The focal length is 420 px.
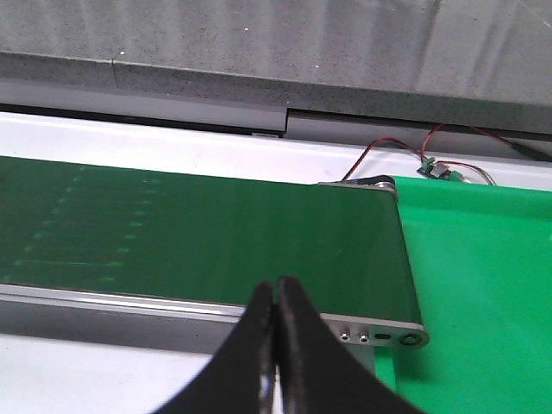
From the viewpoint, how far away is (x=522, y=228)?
0.47m

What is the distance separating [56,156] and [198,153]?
16.9 cm

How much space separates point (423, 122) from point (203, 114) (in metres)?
0.29

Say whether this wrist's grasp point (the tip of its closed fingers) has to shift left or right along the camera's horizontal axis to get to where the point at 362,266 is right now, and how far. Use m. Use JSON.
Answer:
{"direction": "right", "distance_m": 0.066}

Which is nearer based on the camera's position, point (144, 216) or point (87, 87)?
point (144, 216)

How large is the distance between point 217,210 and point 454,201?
0.27 metres

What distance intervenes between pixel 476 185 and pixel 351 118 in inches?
6.94

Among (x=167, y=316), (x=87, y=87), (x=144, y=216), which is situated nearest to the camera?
(x=167, y=316)

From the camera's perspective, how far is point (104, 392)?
0.32m

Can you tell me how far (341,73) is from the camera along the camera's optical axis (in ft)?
1.76

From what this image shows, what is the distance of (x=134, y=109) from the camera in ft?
1.88

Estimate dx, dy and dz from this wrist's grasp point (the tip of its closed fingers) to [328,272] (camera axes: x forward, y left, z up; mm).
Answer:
(215, -38, -27)

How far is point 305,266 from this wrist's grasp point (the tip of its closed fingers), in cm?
22.1

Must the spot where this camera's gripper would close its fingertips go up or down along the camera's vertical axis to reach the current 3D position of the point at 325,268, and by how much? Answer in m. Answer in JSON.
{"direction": "down", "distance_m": 0.024}

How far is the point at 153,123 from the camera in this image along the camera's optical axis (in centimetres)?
58.4

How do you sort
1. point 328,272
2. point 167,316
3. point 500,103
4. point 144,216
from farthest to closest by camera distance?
point 500,103
point 144,216
point 328,272
point 167,316

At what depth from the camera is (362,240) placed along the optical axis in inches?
14.12

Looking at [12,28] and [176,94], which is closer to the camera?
[176,94]

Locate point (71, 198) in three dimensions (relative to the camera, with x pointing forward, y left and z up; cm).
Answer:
(37.5, 18.3, -0.1)

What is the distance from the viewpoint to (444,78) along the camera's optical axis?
1.765ft

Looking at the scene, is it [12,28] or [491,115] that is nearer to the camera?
[491,115]

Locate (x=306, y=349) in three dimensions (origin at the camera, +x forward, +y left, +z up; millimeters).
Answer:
(78, -5, -28)

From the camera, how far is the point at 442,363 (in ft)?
1.13

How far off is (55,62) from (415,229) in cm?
47.3

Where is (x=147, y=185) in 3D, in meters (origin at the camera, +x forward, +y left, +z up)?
(0.396, 0.124, 0.012)

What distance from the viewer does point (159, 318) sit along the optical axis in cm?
31.8

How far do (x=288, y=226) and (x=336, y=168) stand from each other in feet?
0.61
